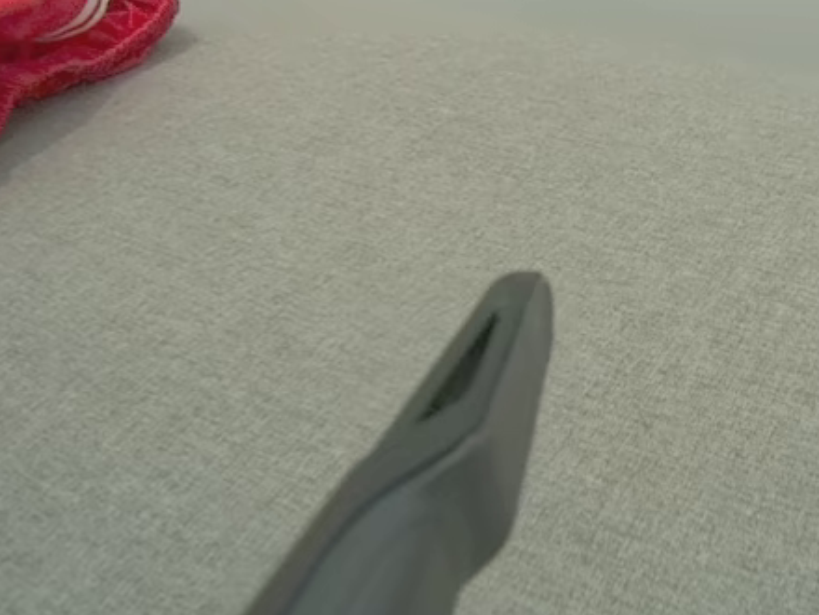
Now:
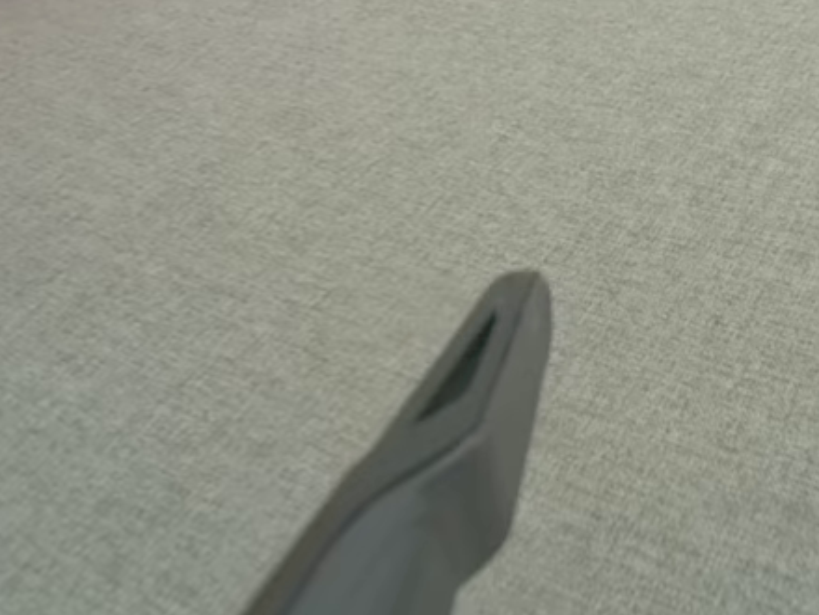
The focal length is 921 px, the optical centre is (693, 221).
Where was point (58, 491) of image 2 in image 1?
[163, 596]
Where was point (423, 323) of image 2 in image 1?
hidden
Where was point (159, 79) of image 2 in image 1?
[228, 210]
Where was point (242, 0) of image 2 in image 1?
[299, 136]
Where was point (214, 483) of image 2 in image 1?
hidden
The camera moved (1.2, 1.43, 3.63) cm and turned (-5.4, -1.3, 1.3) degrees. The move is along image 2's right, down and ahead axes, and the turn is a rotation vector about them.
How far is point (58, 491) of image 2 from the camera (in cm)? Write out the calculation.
Match in image 1: (163, 596)
Lens distortion: too large to triangulate
Depth ≈ 18.0 cm
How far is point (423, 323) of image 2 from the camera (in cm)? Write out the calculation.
Match in image 1: hidden, so can't triangulate
Depth ≈ 20.4 cm
